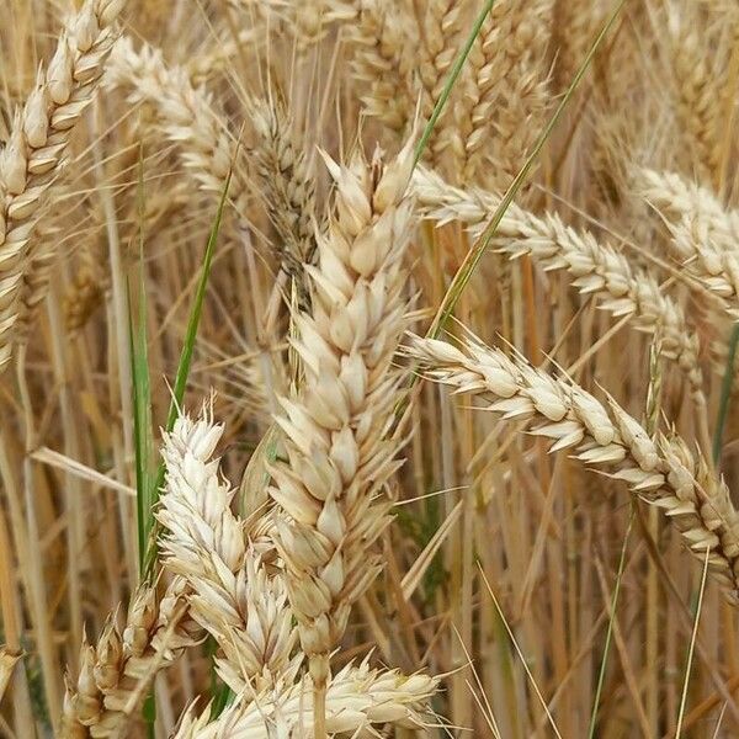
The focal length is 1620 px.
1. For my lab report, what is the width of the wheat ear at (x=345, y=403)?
1.7 cm.
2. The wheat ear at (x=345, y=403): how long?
9.4 cm.
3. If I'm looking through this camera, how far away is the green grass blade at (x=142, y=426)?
35.1 cm.
